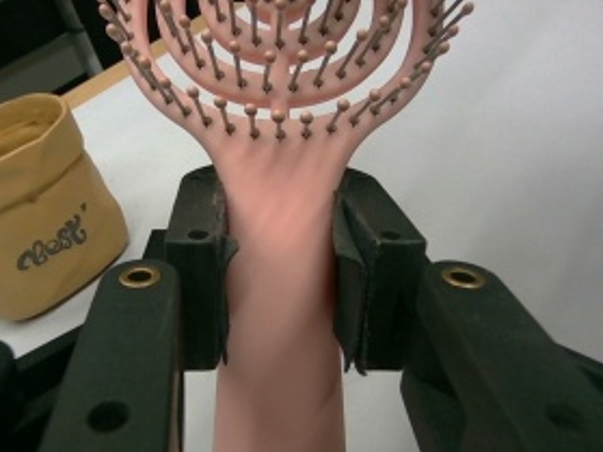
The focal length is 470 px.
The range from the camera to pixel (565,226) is 8 inches.
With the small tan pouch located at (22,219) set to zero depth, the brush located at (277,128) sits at -3 inches.
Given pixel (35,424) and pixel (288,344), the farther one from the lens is pixel (288,344).
